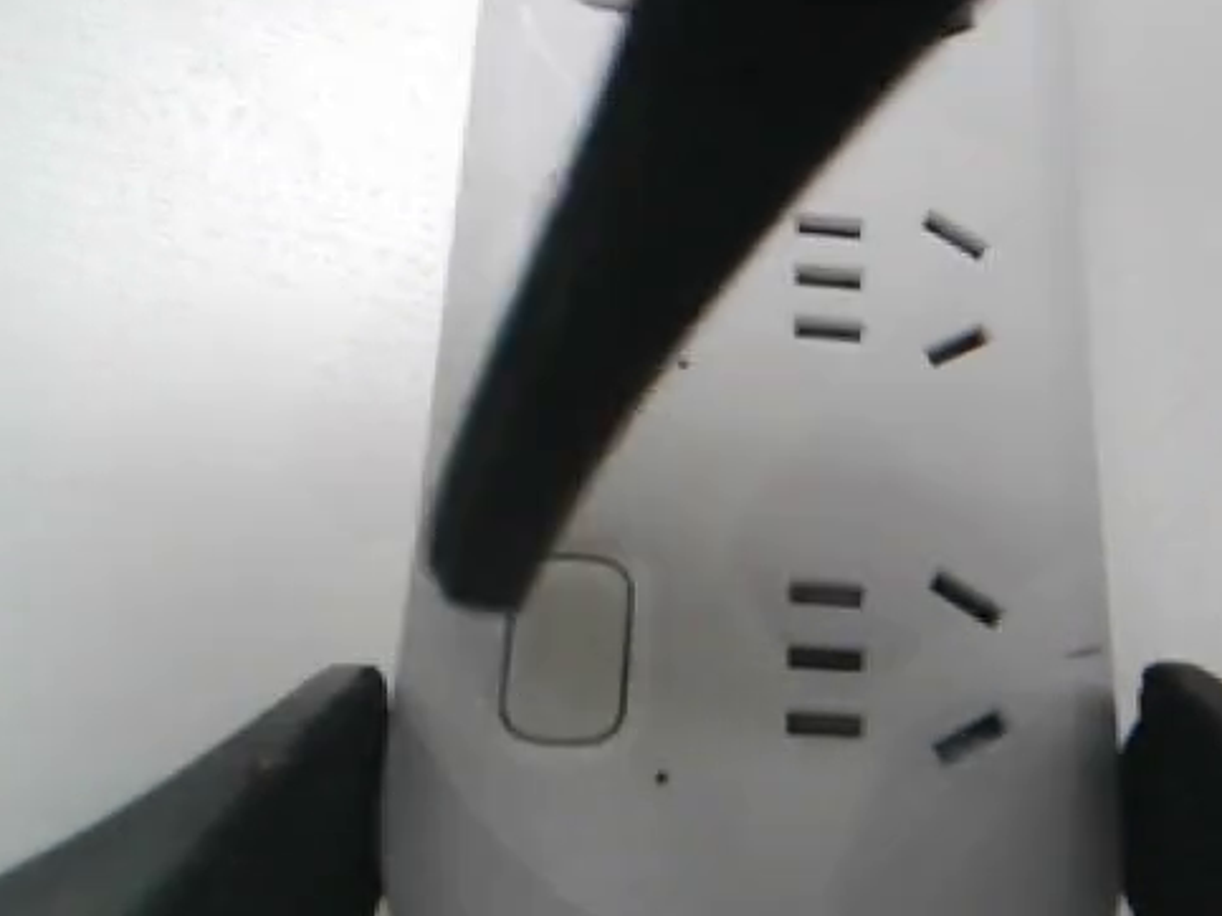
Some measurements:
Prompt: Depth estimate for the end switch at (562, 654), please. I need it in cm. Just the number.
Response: 11.4

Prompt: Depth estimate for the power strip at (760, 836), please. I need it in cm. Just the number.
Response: 11.1

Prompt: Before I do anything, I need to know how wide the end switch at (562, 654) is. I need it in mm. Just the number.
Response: 11

